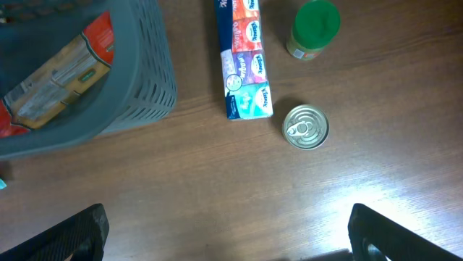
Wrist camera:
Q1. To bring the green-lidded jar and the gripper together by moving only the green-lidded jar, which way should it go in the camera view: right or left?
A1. left

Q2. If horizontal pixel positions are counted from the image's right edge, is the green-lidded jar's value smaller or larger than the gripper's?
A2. smaller

